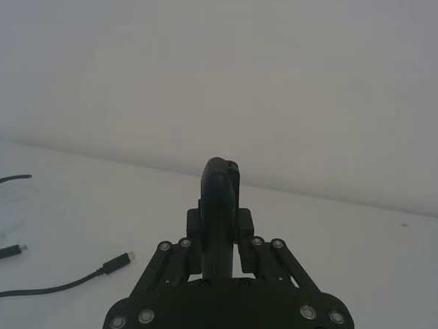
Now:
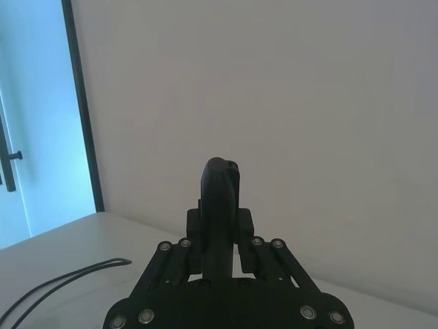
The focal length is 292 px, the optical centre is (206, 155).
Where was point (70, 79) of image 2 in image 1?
out of view
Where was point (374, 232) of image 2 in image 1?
[251, 135]
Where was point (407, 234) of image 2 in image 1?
[274, 135]
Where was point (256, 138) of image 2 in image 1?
[154, 53]
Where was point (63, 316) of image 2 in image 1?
out of view
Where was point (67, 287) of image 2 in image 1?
out of view
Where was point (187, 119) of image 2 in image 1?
[80, 30]
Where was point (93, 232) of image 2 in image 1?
out of view
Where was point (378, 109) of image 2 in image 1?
[259, 29]
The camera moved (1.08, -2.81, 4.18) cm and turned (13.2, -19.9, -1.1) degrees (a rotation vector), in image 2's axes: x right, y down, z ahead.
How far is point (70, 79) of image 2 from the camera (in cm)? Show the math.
Same point in image 1: out of view, so can't triangulate
Estimated depth ≈ 90.1 cm
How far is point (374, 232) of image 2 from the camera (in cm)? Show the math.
Same point in image 1: (251, 135)
Lens distortion: small
With the camera's turn undone = (251, 135) rotated by (-13.2, 19.9, 1.1) degrees = (367, 207)
Disparity in y = 207 - 232 = -25 px
Pixels from centre = 207 - 155 = 52 px
Depth = (focal length × move down - pixels from centre × move ahead) / disparity = (292 × (-2.81) - 52 × 4.18) / (-25) = (-820.52 - 217.36) / (-25) = -1037.88 / (-25) = 41.5 cm
